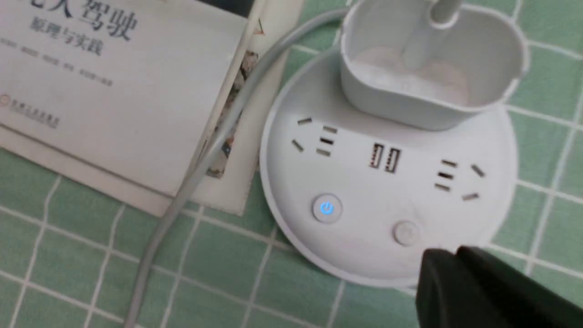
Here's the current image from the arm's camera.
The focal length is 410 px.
- quick q: the spot at pixel 494,206 under 36 centimetres from the cam? Write 1 for yes and 0 for no.
- 1
- What's the 3D distance the spot at pixel 2,64 to the spot at pixel 212,153? Answer in centimetres.
- 13.3 centimetres
- Report the depth value at the spot at pixel 212,153. Answer in centimetres.
- 22.5 centimetres
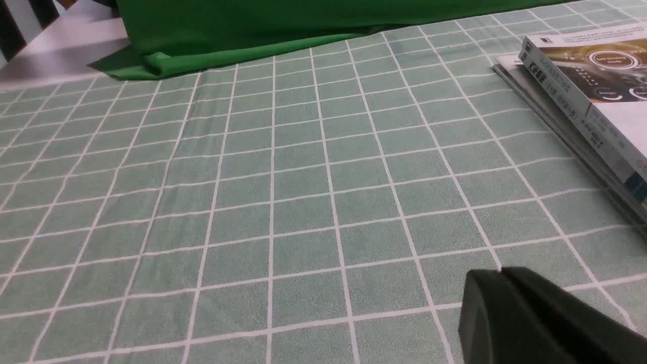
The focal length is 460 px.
- quick q: the spot at pixel 195,245 under 20 centimetres from the cam? Write 1 for yes and 0 for no.
- 0
- What's the 3D distance the spot at pixel 509,108 to the spot at pixel 0,120? Answer in centimetres.
- 60.1 centimetres
- Report the depth value at the spot at pixel 404,309. Answer in centimetres.
- 28.0 centimetres
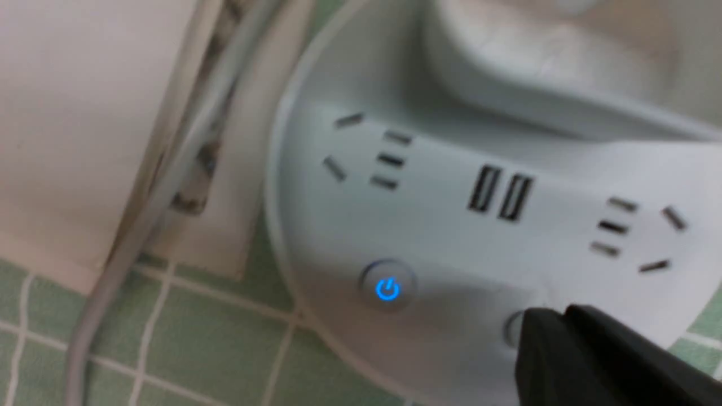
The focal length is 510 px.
- quick q: the spot at pixel 397,83 under 20 centimetres from the cam? Write 1 for yes and 0 for no.
- 1
- What's the 3D distance the spot at pixel 192,234 to the spot at pixel 397,83? Answer in centimetres.
- 9.0 centimetres
- Report the depth value at the spot at pixel 155,205. Answer in centimetres.
- 14.6 centimetres
